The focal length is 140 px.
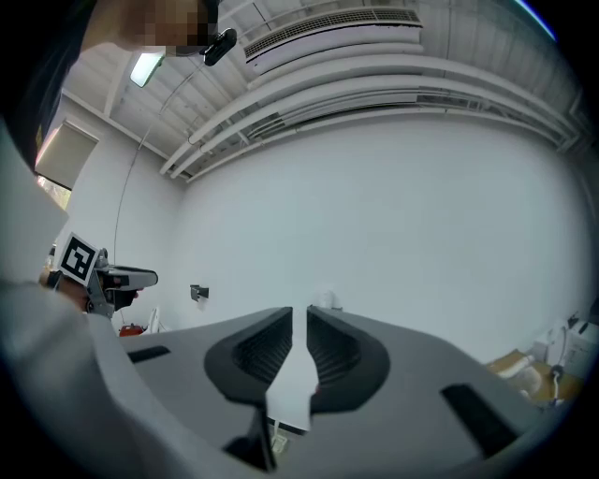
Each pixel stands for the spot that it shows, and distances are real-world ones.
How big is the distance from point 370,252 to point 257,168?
3.711ft

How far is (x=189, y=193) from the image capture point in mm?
1671

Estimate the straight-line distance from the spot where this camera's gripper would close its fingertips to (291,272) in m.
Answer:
0.740

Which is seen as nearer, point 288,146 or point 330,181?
point 330,181

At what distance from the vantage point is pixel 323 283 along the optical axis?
745 mm

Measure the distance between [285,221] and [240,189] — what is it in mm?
623

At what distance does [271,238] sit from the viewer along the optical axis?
93.9 centimetres

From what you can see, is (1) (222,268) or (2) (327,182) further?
(1) (222,268)

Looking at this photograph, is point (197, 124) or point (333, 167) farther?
point (197, 124)

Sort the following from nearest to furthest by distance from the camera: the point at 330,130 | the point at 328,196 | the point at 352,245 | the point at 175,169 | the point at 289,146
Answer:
the point at 352,245, the point at 328,196, the point at 330,130, the point at 289,146, the point at 175,169

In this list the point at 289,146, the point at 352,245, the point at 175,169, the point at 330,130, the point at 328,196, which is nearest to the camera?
the point at 352,245

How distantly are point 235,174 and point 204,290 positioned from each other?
1.146 metres

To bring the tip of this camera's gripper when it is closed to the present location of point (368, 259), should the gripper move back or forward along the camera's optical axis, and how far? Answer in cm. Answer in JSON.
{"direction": "forward", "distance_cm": 57.8}

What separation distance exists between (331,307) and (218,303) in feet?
2.963

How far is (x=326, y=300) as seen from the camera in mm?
656

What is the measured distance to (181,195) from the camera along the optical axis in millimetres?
1730

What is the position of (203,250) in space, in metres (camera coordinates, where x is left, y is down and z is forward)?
(0.920, 0.123, 1.219)

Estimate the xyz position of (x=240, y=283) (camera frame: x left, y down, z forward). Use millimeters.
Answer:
(425, 338, 958)

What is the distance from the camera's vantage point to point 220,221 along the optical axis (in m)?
1.205

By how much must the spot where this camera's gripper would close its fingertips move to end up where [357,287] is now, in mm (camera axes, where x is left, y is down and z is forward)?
(-313, 205, 566)

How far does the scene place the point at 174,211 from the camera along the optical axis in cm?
165.3

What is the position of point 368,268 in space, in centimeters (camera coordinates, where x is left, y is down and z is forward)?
(-35.9, 15.7, 67.6)

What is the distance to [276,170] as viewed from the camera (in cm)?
107.9

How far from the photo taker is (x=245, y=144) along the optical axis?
1.239 m

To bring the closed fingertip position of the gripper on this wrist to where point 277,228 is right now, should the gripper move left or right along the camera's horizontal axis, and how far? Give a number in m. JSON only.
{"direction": "left", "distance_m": 0.134}

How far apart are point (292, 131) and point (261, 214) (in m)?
0.753

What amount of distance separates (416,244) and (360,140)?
0.799m
